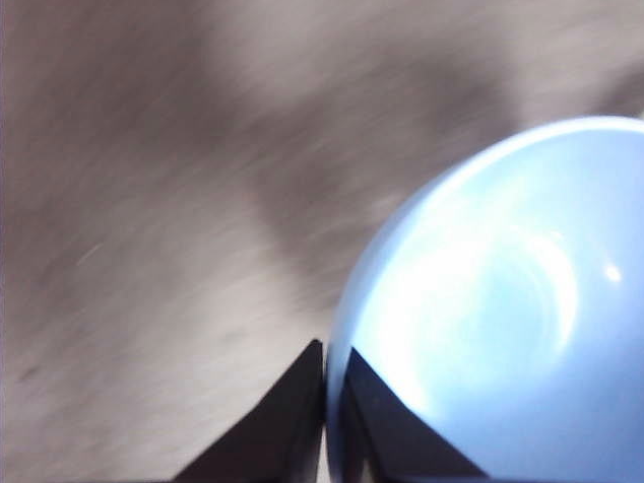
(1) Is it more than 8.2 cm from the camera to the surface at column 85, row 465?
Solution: Yes
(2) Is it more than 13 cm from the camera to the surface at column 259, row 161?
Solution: Yes
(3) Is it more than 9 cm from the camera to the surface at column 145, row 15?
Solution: Yes
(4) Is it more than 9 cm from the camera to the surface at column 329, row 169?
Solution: Yes
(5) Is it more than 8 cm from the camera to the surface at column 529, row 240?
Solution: Yes
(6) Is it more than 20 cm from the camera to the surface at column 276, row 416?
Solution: No
